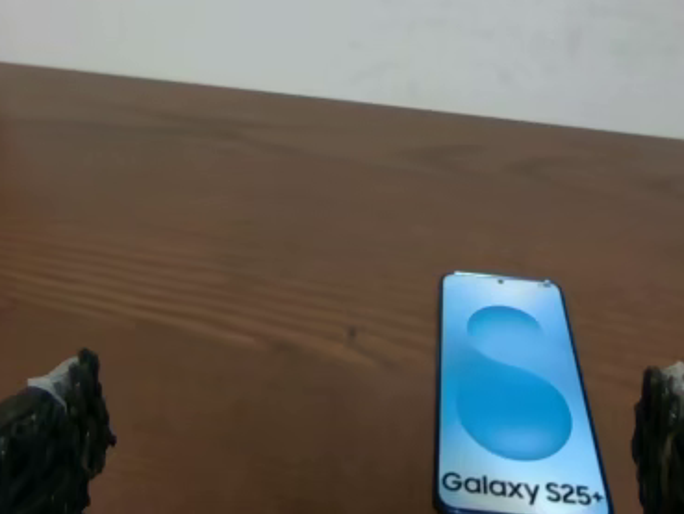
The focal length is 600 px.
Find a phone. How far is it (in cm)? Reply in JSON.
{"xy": [518, 464], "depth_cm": 26.5}
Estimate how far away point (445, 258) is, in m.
0.41
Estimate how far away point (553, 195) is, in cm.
48.2
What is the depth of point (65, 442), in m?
0.09
